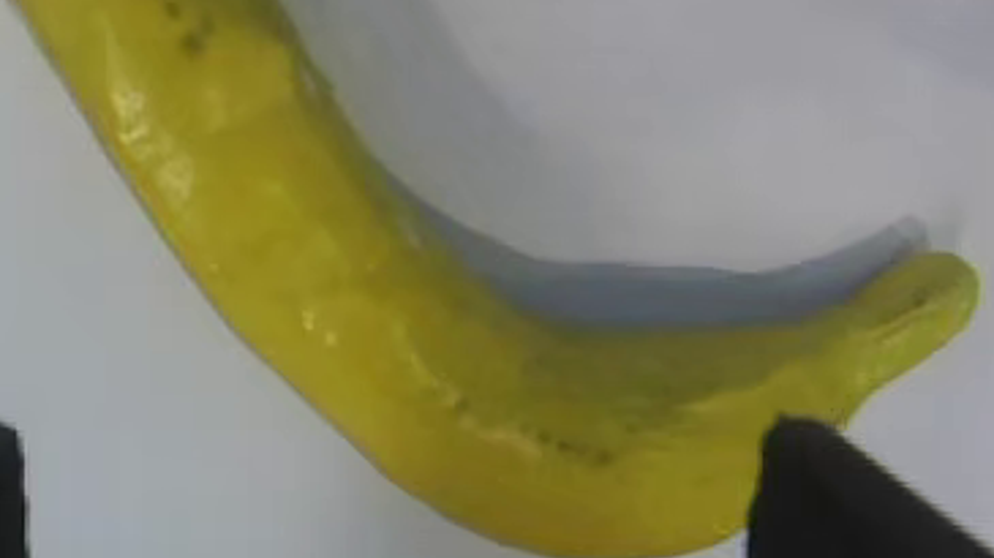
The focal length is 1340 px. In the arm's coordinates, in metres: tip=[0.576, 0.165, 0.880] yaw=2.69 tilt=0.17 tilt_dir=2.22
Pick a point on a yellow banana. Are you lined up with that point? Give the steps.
Yellow banana: pixel (592, 445)
Where the gripper would land: (308, 183)
Error right in the image ≈ 0.044 m
Error up in the image ≈ -0.049 m
Image right, in the arm's axes = (cos(yaw), sin(yaw)) = (cos(2.69), sin(2.69)) = (-0.900, 0.436)
Image up, in the arm's axes = (-sin(yaw), cos(yaw)) = (-0.436, -0.900)
Move = error right × image right + error up × image up = 0.044 × (-0.900, 0.436) + (-0.049) × (-0.436, -0.900) = (-0.018, 0.063) m
New position = tip + move = (0.576, 0.165) + (-0.018, 0.063) = (0.558, 0.228) m
Length of the move = √((-0.018)² + 0.063²) = 0.066 m
Lined up (within 0.02 m)? 0.066 ≥ 0.02, so no
